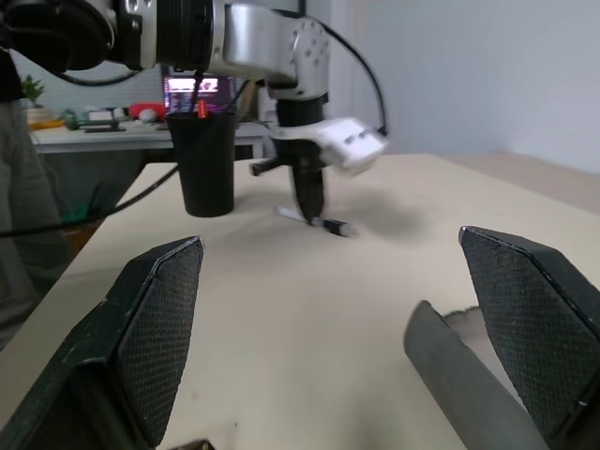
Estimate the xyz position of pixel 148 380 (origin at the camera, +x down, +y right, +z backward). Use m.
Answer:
(0.028, -0.026, -0.065)

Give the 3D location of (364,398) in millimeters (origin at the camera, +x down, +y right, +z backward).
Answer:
(91, 36, -189)

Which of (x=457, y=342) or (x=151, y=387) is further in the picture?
(x=457, y=342)

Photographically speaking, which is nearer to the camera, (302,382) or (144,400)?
(144,400)

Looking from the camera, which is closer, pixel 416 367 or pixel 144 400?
pixel 144 400

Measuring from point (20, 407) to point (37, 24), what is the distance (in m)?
0.256

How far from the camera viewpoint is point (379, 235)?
382 millimetres

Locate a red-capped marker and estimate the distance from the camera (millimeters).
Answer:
(202, 107), 449 millimeters

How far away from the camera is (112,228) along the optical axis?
409 mm

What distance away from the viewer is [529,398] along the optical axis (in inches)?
2.86

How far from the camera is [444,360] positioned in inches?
7.16

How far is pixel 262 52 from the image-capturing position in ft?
0.962

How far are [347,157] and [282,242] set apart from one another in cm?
11.2

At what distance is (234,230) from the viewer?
402mm

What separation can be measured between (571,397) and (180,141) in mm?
396

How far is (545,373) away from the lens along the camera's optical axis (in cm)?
6.8

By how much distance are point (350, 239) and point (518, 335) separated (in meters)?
0.298

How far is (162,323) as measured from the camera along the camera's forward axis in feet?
0.234
